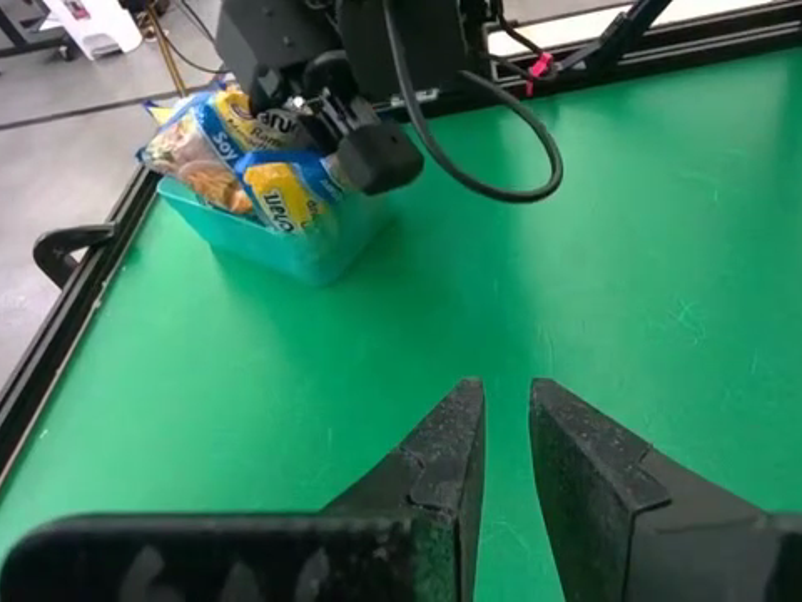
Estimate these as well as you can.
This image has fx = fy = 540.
Input: What's the sideways correction so the jaws line up with the blue bin seen at [278, 243]? Roughly is fine. Tell me briefly.
Output: 147 mm left, roughly.
Input: Measured only along the gripper's pointing direction, how far away from the fingertips is the blue bin seen at [278, 243]? Roughly is fine. Answer in a sentence.
Output: It's 305 mm.
